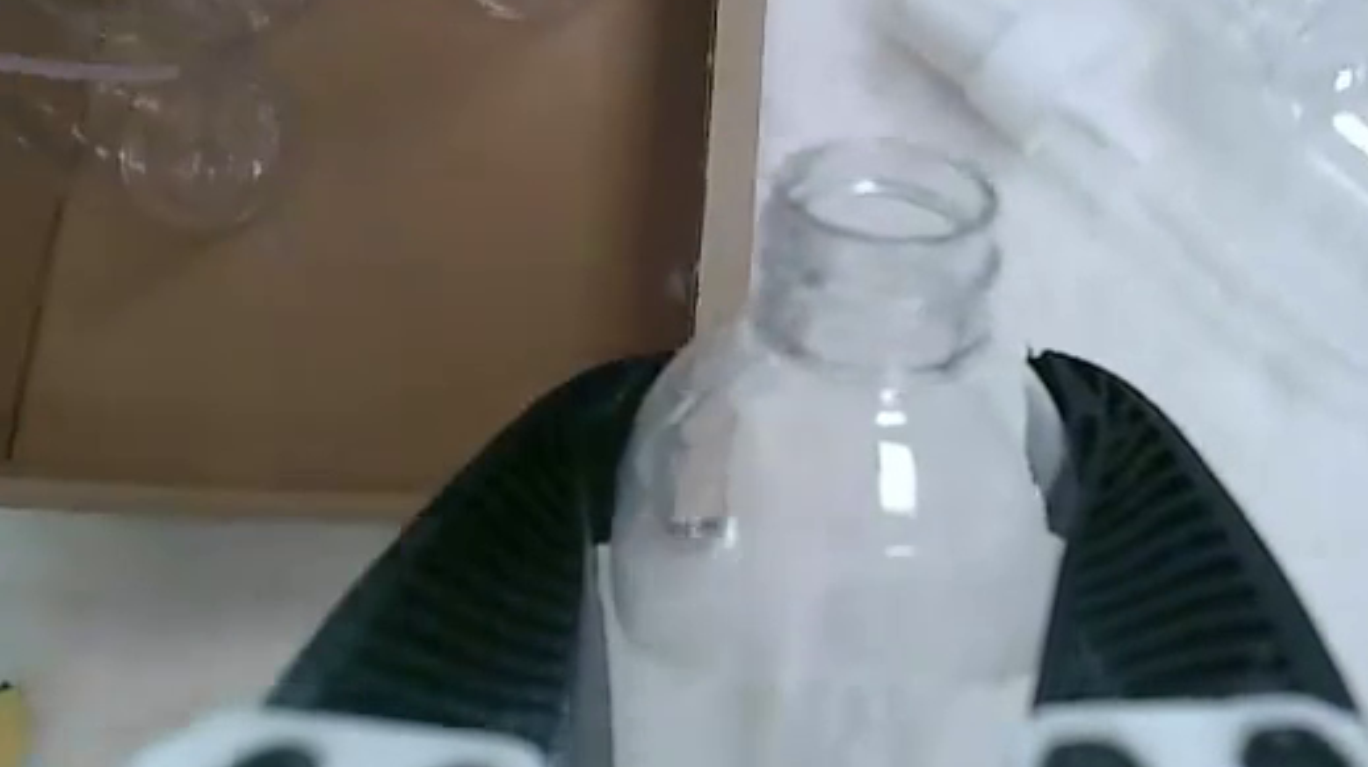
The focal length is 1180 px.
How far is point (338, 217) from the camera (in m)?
0.267
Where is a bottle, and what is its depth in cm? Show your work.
Position in the image: (836, 549)
Opposite edges: (618, 498), (1042, 498)
Size in pixels = 1042 - 618 = 424 px
Real size ≈ 4.0 cm
Distance = focal length × real size / size in pixels = 1180 × 4.0 / 424 = 11.1 cm
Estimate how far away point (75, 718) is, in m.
0.231
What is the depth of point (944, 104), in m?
0.246
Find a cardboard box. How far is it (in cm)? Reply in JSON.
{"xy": [515, 206], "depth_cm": 26.4}
